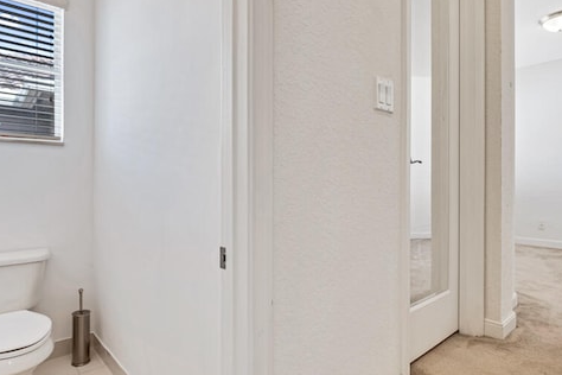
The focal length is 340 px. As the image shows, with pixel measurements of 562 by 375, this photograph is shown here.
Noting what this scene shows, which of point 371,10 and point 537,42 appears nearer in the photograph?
point 371,10

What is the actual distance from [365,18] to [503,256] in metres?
1.60

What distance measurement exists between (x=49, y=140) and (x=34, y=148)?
0.09m

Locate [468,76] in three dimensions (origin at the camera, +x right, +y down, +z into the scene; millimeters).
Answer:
(1105, -654, 2039)

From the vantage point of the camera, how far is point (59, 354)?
2.08 metres

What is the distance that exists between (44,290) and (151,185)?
3.74ft

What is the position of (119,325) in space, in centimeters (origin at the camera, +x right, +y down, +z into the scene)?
(-86, 73, 182)

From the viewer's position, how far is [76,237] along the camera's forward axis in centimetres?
215

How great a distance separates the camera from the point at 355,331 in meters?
1.23

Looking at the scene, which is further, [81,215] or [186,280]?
[81,215]

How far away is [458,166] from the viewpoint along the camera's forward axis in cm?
208

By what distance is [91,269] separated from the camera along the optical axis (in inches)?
86.1

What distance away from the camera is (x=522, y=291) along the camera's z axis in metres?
2.96

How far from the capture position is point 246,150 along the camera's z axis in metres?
0.91

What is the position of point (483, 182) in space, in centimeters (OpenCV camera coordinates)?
(117, -3, 203)

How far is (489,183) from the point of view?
79.7 inches

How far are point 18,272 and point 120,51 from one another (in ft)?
4.29

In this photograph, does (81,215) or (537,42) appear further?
(537,42)

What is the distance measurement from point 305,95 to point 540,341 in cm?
202

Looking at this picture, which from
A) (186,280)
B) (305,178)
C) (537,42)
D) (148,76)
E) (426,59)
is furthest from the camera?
(537,42)

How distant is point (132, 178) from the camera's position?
1.71 m

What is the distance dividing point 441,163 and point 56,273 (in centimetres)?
240

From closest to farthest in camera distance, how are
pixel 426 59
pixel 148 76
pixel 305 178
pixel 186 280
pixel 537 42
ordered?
pixel 305 178 → pixel 186 280 → pixel 148 76 → pixel 426 59 → pixel 537 42
